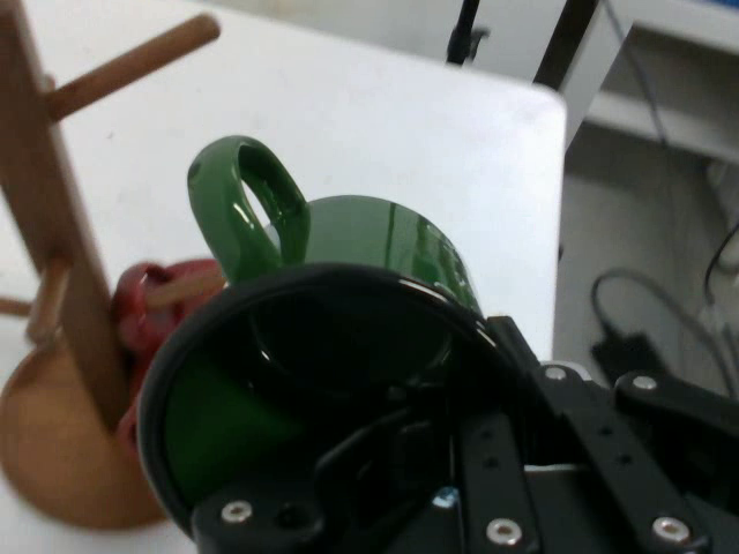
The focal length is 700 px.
From where this photo was taken, how far away is the spot at (689, 88)?
A: 63.0 centimeters
B: 16.2 centimeters
C: 31.9 centimeters
D: 124.4 centimeters
Answer: D: 124.4 centimeters
From where this photo was taken, how far away is the spot at (178, 139)?
A: 29.5 centimeters
B: 58.4 centimeters
Answer: B: 58.4 centimeters
From where this photo was taken, how far away is the spot at (101, 479)?
A: 65.7 centimeters
B: 41.0 centimeters
C: 169.2 centimeters
D: 105.5 centimeters
Answer: B: 41.0 centimeters
From where this photo was taken, how far away is the spot at (86, 376)?
A: 23.5 centimeters
B: 36.1 centimeters
C: 55.6 centimeters
D: 85.5 centimeters
Answer: B: 36.1 centimeters
From where this photo was taken, how far away is the spot at (701, 49)?
A: 496.0 centimeters
B: 132.1 centimeters
C: 68.2 centimeters
D: 256.0 centimeters
Answer: B: 132.1 centimeters
